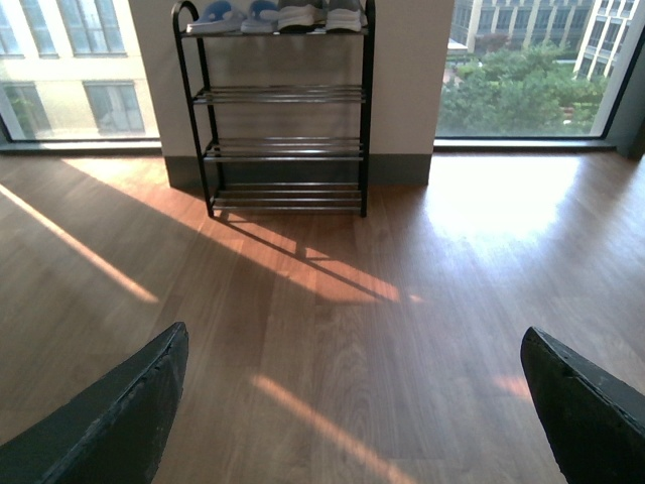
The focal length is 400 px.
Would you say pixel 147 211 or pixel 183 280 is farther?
pixel 147 211

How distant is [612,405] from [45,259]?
3.921 ft

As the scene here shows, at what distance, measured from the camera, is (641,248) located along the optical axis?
1051mm

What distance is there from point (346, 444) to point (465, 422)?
0.647 ft

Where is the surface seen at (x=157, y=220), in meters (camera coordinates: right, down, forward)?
(-0.478, -0.076, 1.163)

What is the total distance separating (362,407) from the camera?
66.7 centimetres

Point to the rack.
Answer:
(284, 112)

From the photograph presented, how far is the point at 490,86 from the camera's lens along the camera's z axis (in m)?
1.574

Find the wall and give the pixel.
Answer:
(403,71)

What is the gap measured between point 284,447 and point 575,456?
0.608 meters

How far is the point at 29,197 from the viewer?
1.279 m

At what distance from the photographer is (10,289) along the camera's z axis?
911 mm

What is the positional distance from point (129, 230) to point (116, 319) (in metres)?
0.358

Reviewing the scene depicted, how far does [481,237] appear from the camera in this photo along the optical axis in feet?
3.578

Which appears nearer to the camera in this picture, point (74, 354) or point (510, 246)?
point (74, 354)

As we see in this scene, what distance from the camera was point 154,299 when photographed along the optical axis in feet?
2.889

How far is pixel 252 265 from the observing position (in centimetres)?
98.3

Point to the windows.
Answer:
(524,71)

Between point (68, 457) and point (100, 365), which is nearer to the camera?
point (68, 457)

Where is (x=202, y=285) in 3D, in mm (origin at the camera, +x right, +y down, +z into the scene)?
(-276, 90, 921)
